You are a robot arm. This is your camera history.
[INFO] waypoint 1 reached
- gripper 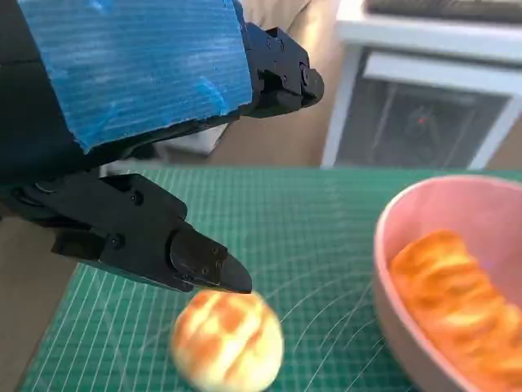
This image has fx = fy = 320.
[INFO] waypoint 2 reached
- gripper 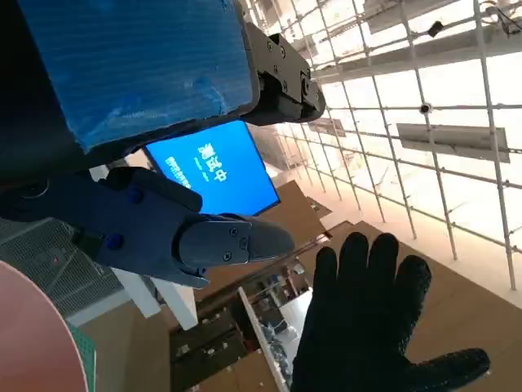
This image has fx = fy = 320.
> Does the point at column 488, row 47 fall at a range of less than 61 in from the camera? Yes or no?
No.
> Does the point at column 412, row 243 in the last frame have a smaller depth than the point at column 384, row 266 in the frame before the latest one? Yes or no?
No.
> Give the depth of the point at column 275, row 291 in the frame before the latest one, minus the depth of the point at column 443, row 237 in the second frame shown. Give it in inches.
-125.0 in.
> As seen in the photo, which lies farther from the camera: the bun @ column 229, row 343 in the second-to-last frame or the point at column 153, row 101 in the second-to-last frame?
The bun @ column 229, row 343 in the second-to-last frame.
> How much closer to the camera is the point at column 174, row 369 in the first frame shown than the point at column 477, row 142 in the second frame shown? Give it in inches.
95.5 in.
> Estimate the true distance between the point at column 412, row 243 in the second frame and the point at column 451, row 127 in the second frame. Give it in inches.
52.5 in.
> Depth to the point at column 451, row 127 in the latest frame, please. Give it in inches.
111.2 in.
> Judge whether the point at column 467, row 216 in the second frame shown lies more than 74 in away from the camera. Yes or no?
Yes.
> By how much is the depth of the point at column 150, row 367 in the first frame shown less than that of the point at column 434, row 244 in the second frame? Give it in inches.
124.7 in.
